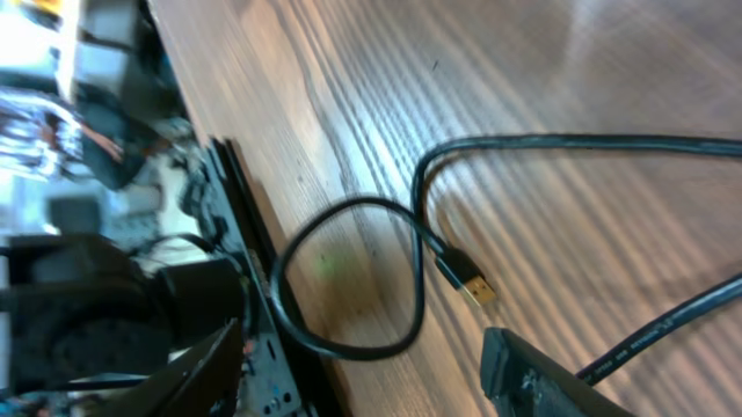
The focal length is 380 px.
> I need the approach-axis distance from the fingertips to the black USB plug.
That'd be 85 mm.
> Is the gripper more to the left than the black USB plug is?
yes
